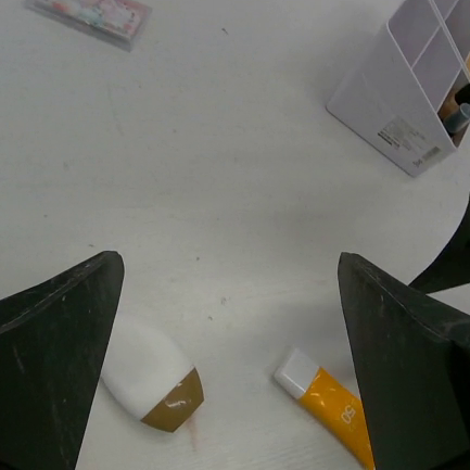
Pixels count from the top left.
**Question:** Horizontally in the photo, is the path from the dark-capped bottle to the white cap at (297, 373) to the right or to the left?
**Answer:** left

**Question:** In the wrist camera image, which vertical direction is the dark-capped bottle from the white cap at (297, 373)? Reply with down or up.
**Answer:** up

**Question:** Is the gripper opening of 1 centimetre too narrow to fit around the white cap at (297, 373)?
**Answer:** yes

